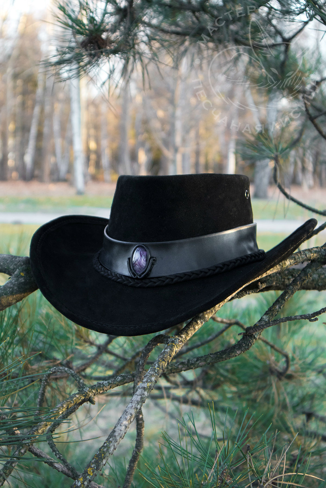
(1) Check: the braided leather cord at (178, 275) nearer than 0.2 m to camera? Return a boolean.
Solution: false
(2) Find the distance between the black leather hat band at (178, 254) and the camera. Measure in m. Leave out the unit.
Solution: 0.576
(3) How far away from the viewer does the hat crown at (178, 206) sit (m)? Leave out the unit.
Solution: 0.581
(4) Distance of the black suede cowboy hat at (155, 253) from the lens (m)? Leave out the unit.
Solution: 0.580
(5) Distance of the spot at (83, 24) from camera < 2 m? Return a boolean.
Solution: true
